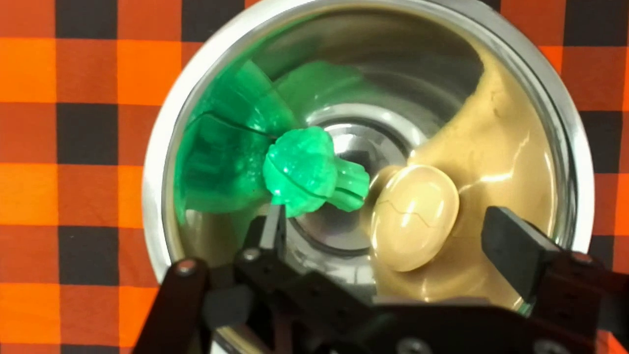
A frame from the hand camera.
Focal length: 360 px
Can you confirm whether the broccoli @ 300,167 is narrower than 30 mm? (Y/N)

N

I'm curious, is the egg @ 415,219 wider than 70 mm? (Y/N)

N

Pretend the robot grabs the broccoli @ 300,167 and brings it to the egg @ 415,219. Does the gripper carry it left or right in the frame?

right

